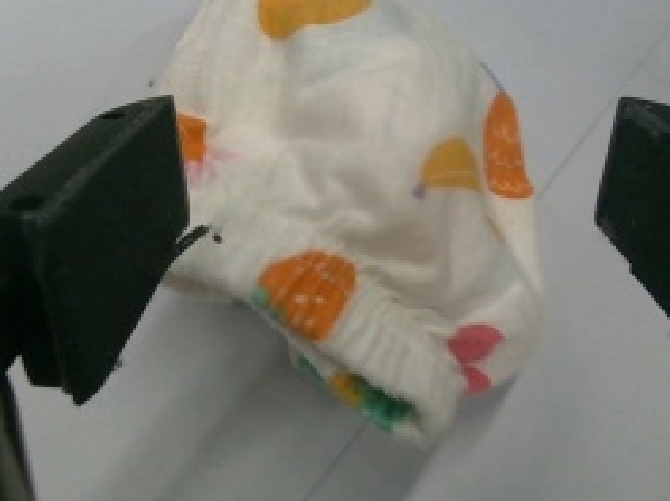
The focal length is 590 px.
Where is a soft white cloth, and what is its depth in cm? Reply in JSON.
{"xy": [364, 190], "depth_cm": 12.0}
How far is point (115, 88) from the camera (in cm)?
19.0
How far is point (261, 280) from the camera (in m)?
0.113
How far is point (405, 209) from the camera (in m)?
0.119
